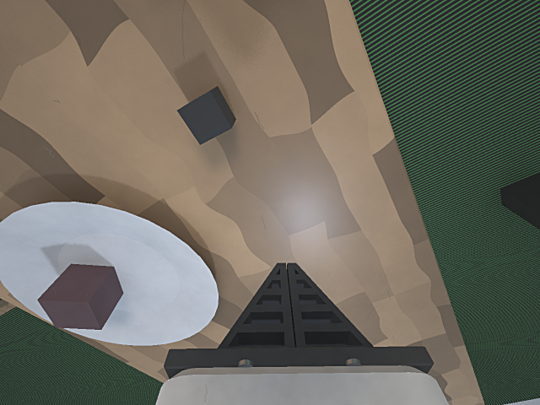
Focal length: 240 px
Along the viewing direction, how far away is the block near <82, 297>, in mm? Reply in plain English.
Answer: Depth: 247 mm.
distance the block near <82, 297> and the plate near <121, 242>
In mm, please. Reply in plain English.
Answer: My estimate is 64 mm.
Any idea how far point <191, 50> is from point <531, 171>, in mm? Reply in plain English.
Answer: 1801 mm
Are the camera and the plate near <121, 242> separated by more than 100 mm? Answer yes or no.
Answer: yes
